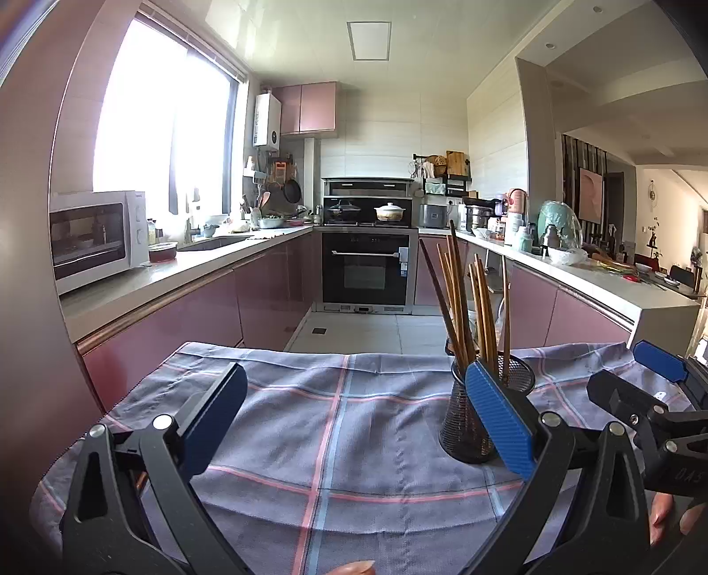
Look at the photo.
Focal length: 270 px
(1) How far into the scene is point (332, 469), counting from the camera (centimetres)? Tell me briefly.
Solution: 22.2 centimetres.
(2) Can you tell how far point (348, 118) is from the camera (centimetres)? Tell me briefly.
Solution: Around 248.6 centimetres.
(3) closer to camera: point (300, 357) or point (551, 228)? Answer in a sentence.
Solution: Point (300, 357) sits closer.
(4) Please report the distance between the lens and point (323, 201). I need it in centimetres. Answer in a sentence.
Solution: Point (323, 201) sits about 263.9 centimetres away.
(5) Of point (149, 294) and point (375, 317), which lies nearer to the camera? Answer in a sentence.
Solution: Point (149, 294) is closest.
